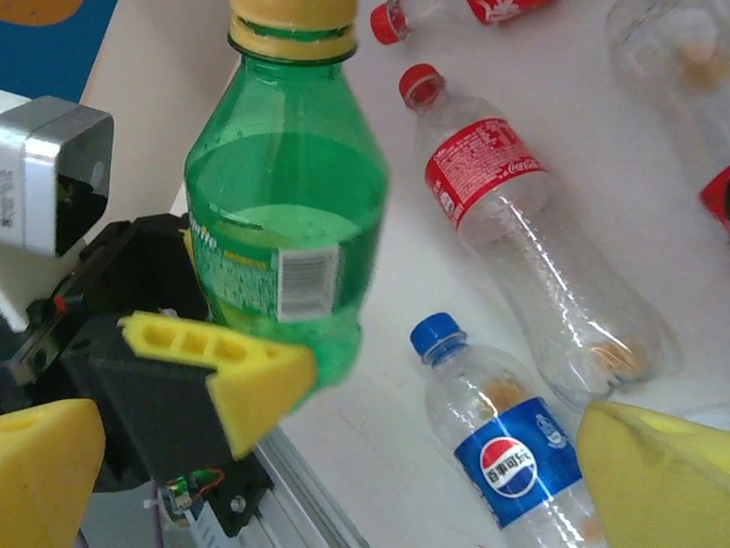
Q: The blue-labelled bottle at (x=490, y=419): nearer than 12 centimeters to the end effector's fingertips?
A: nope
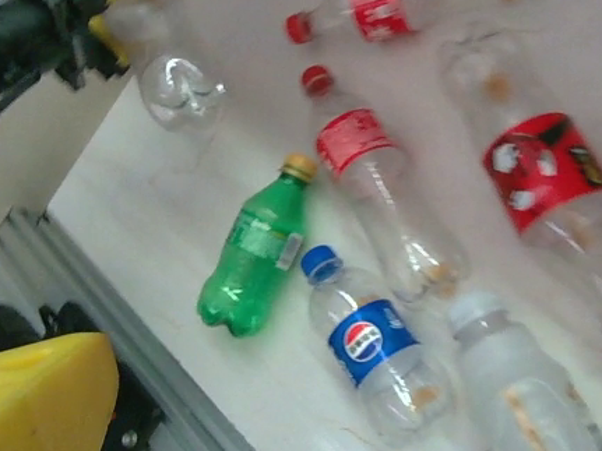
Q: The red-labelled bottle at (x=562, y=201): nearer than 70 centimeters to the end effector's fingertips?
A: yep
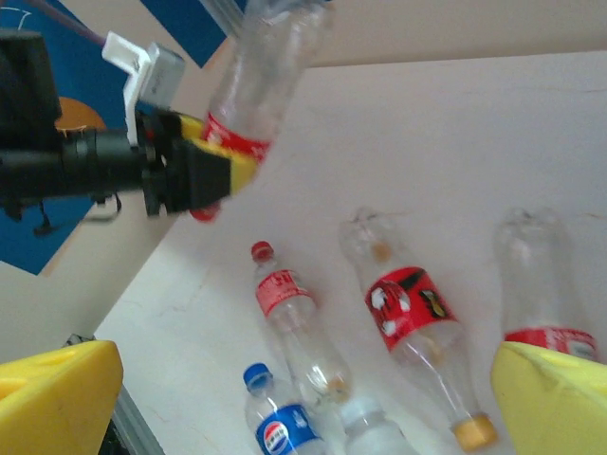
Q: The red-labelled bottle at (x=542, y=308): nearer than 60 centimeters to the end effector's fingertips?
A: yep
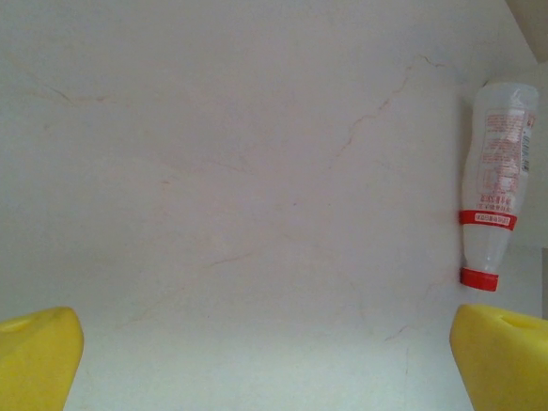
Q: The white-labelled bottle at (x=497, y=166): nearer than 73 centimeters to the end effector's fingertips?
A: yep
